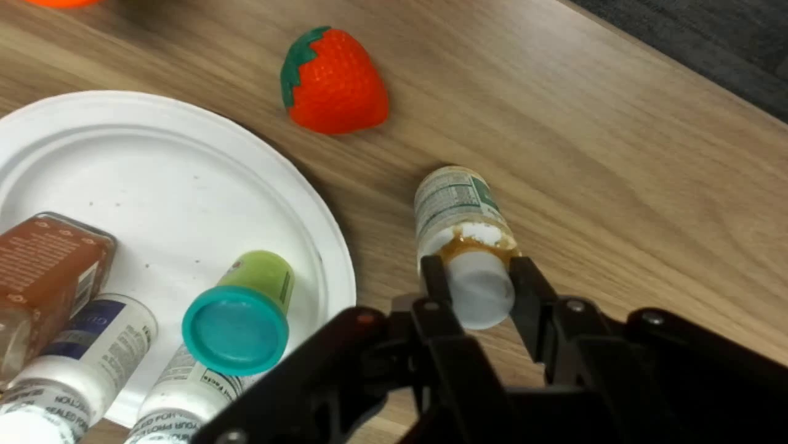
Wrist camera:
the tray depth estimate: 24.0 centimeters.
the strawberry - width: 4.3 centimeters.
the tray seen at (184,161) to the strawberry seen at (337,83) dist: 10.6 centimeters.
